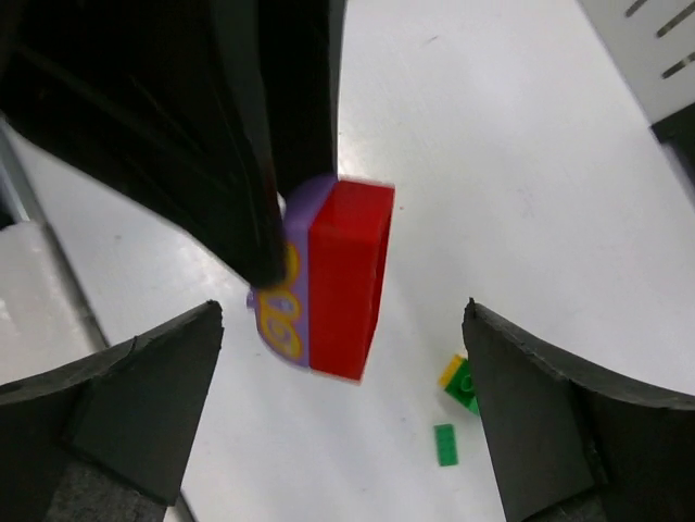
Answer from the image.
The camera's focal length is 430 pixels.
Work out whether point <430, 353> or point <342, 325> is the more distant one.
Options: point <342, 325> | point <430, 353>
point <430, 353>
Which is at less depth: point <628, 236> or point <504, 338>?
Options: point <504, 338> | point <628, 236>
point <504, 338>
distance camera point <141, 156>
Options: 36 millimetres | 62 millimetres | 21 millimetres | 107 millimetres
107 millimetres
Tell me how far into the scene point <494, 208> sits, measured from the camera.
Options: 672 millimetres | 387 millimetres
387 millimetres
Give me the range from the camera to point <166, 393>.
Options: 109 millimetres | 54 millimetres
109 millimetres
